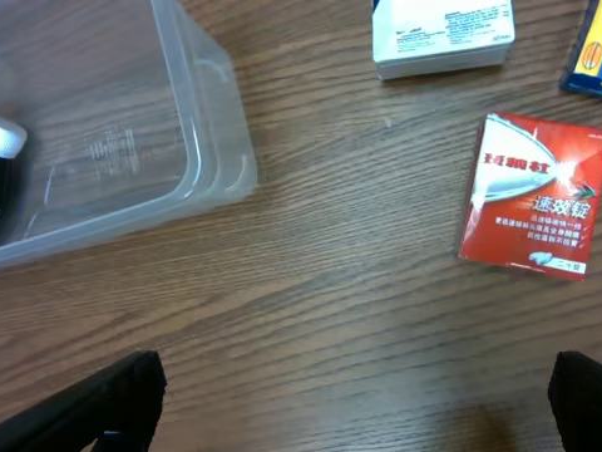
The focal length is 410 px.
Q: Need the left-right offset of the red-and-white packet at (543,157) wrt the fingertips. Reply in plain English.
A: Roughly 0.109 m to the right.
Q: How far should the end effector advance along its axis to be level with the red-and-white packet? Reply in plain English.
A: Still 0.156 m.
